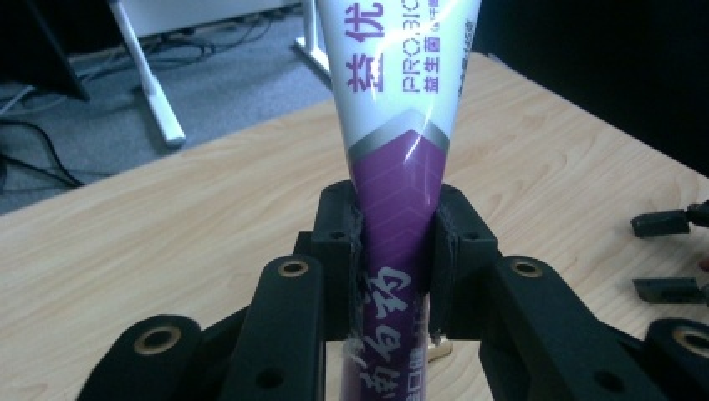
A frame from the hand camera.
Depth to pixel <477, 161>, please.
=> 422 mm.
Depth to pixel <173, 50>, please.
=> 1839 mm.
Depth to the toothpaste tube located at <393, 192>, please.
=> 86 mm.
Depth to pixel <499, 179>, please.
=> 402 mm.
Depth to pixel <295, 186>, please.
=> 388 mm.
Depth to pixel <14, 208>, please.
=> 1156 mm.
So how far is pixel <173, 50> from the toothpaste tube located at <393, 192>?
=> 2128 mm.
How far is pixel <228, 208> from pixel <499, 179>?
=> 291 mm.
